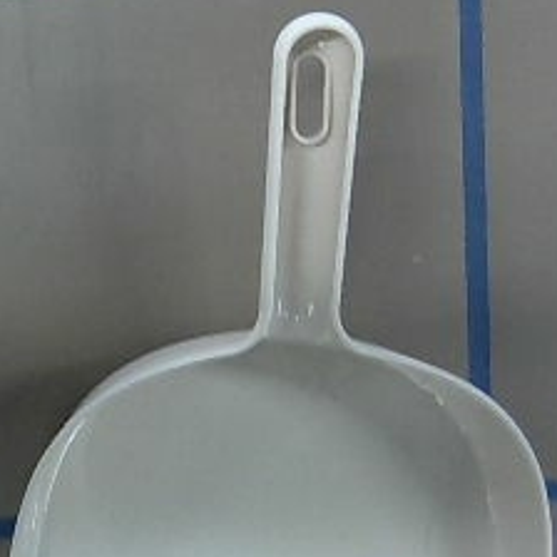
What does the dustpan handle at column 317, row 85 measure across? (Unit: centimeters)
3.4 centimeters
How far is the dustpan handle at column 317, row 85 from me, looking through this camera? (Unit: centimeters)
48.4 centimeters
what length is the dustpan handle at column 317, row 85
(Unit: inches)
5.3 inches
